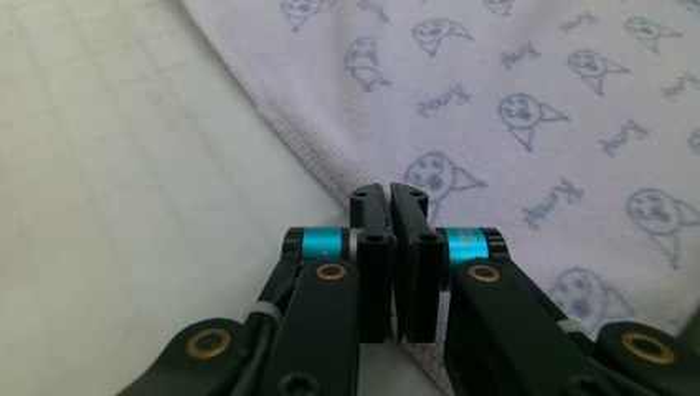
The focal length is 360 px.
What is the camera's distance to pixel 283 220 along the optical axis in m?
0.118

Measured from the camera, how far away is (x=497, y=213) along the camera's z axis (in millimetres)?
112

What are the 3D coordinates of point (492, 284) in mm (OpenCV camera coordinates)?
(26, 16, 66)

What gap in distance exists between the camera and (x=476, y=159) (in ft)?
0.418

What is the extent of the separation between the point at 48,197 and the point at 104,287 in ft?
0.129

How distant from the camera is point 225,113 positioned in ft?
0.456

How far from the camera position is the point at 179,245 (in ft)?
0.360

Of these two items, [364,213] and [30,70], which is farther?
[30,70]

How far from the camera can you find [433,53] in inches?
6.53

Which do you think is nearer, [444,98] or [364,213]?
[364,213]

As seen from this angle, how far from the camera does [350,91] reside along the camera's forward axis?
14.1 centimetres

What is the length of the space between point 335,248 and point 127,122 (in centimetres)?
10.3

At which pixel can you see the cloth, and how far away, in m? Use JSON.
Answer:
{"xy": [535, 99], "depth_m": 0.157}

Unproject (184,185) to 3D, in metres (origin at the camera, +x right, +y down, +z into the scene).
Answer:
(-0.056, -0.004, 0.121)

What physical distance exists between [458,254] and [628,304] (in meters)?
0.058

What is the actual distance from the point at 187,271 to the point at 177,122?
6.0cm

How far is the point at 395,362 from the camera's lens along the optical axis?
94 millimetres
